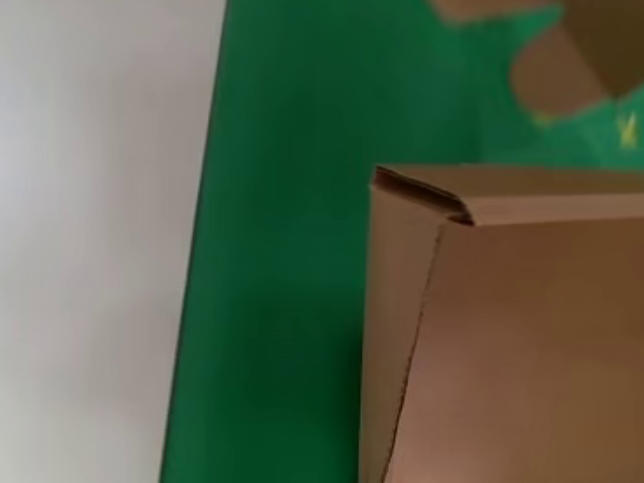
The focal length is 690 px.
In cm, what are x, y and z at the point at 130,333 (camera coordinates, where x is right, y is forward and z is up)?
(-6.6, 24.0, -3.2)

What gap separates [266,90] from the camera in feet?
0.859

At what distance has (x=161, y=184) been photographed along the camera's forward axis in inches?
9.87

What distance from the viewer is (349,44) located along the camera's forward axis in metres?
0.268

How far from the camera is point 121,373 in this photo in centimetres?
23.7

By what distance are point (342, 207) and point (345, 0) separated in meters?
0.082

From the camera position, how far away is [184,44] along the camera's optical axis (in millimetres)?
261

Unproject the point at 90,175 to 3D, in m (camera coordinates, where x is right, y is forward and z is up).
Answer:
(-0.082, 0.247, 0.023)

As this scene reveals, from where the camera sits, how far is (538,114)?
0.920 feet

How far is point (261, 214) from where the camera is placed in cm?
25.3

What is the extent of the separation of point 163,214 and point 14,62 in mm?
74

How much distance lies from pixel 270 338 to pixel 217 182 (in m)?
0.060

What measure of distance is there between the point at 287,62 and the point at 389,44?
0.041m

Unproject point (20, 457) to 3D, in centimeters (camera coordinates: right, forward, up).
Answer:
(-10.0, 22.9, -7.2)

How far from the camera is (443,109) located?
0.274 metres

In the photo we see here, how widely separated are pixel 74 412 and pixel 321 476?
88 mm

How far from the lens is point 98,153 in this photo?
248mm

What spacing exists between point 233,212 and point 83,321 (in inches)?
2.53
